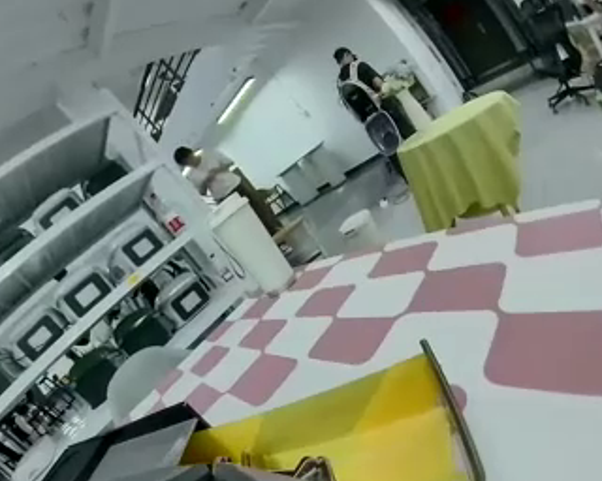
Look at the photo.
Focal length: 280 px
### Is pixel (x=89, y=327) nearer the camera than the yellow container near (x=401, y=438) is? True or false?
false

### From the camera's point of view, how much farther is pixel (x=202, y=102) than pixel (x=32, y=134)?
3.15 m

### What depth does the camera see pixel (x=145, y=245) at?
1.48 m

